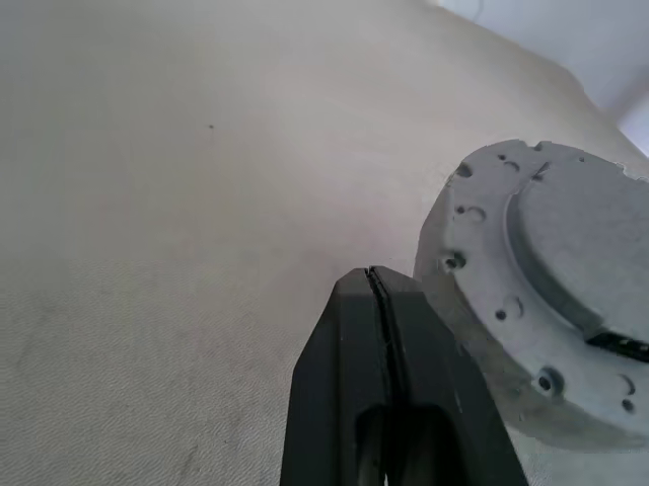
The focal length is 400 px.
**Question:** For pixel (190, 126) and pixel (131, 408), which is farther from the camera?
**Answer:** Pixel (190, 126)

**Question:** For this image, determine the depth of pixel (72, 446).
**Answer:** Roughly 11.2 cm

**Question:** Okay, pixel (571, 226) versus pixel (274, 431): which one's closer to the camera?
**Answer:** Pixel (571, 226)

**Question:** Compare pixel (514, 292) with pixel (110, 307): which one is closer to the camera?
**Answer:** Pixel (514, 292)

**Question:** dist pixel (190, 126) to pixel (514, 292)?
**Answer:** Roughly 18.1 cm

